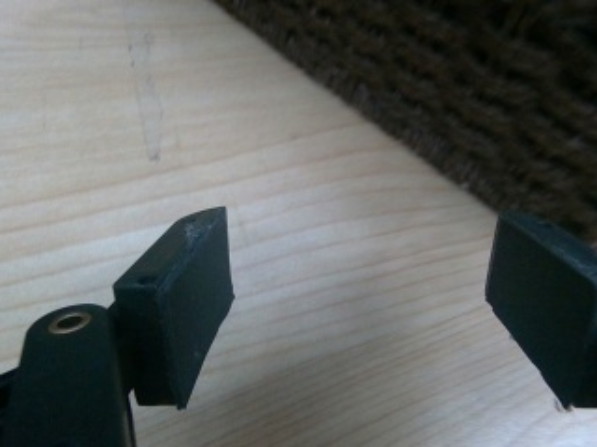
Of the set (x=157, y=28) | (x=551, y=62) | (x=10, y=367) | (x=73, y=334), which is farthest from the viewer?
(x=157, y=28)

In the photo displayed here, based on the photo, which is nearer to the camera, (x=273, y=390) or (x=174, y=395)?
(x=174, y=395)

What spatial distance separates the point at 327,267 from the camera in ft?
0.453

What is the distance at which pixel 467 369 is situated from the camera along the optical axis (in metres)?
0.123

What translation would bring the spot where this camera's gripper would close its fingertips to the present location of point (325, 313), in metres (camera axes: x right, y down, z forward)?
(-0.008, 0.023, 0.019)

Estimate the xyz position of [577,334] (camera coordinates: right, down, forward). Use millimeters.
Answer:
(50, 20, 69)

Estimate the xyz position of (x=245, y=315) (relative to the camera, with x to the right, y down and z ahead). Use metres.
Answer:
(-0.017, 0.030, 0.130)

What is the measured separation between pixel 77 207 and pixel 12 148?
4.1 cm

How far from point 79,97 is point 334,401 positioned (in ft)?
0.512

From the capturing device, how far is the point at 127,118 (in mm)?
168

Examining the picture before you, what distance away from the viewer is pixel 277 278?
5.37 inches

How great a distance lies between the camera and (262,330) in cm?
12.8

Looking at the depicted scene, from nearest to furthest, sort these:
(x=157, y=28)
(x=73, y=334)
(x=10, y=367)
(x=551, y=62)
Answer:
(x=73, y=334)
(x=551, y=62)
(x=10, y=367)
(x=157, y=28)

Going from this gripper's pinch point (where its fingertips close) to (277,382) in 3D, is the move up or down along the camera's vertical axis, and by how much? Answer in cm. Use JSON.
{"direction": "down", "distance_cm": 4.1}

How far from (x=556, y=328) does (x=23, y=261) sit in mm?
155

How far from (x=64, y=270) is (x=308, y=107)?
0.110 metres

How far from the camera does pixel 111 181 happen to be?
6.05 inches

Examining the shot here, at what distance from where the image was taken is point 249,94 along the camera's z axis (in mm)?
174

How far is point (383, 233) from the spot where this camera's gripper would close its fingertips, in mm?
35

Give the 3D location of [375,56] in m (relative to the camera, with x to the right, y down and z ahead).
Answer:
(0.028, -0.060, 0.142)

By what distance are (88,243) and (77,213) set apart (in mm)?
13

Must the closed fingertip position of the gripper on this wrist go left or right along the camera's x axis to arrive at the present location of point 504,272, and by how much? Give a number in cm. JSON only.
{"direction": "right", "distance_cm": 3.1}

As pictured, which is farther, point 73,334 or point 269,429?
point 269,429

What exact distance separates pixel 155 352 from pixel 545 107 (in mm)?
115

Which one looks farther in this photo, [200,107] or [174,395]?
[200,107]

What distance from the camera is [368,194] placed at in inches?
5.97

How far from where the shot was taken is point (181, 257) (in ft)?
0.255
